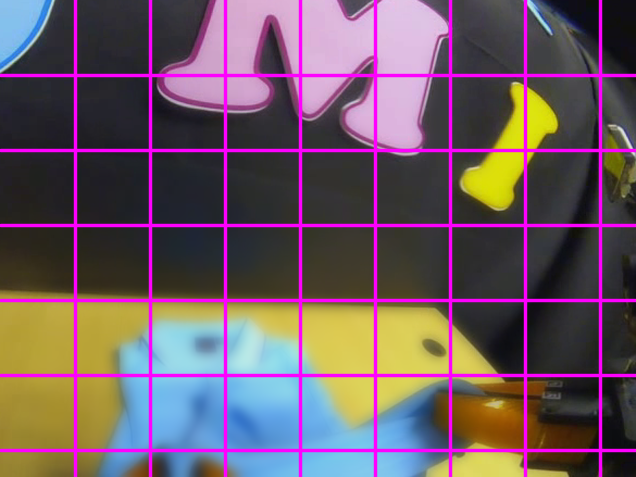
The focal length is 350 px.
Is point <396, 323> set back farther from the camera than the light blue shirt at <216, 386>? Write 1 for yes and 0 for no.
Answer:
1
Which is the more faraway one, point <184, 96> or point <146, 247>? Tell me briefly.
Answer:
I'd go with point <146, 247>.
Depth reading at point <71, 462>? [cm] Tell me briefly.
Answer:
Roughly 18.3cm.
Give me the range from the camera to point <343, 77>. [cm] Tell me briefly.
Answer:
It's roughly 36.5cm from the lens.
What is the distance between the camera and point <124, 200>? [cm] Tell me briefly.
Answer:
It's roughly 34.4cm from the lens.
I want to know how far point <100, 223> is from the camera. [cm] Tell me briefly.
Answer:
Estimated at 34.9cm.
